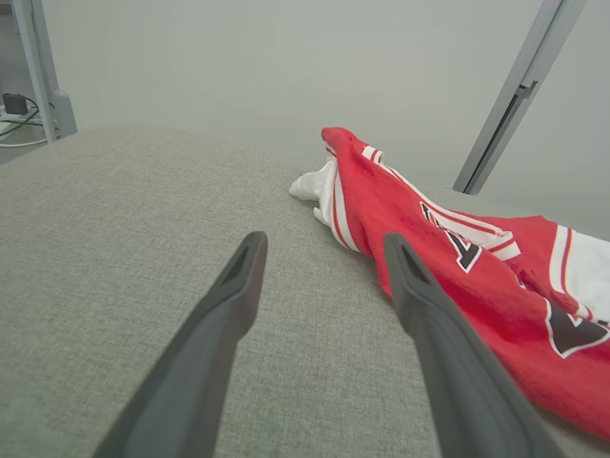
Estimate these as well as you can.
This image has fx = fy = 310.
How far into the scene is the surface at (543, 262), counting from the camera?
9.9 inches

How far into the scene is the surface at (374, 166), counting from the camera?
10.0 inches

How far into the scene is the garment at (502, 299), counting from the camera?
7.4 inches

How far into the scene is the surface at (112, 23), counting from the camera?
25.8 inches

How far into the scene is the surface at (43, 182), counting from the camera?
11.3 inches

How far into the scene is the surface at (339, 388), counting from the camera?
6.7 inches

